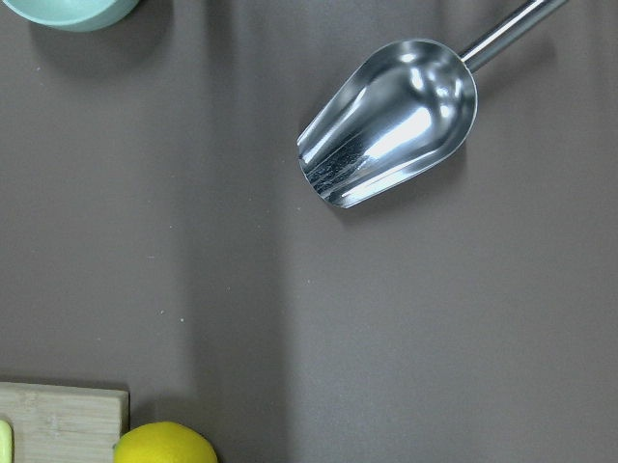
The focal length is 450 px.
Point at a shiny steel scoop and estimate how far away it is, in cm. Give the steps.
Pixel: (391, 120)
Edges: (385, 46), (472, 125)
Apparent size = √((472 − 385)² + (125 − 46)²) = 118 px
True size ≈ 8.9 cm
Distance = focal length × true size ÷ apparent size = 450 × 8.9 ÷ 118 = 33.9 cm
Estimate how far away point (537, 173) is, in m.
0.366
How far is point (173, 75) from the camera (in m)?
0.393
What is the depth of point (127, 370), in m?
0.401
